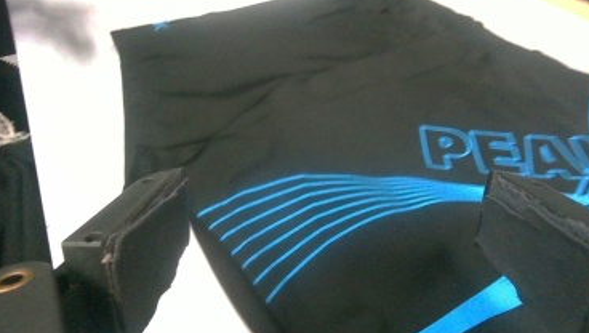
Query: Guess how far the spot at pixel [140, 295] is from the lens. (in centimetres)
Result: 7.0 centimetres
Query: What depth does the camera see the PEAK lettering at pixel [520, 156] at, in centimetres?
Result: 22.8 centimetres
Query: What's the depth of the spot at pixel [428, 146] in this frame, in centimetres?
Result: 23.3 centimetres
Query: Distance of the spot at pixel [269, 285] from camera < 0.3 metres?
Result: Yes
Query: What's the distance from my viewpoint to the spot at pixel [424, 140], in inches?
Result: 9.3 inches
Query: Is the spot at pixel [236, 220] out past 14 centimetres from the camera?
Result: Yes
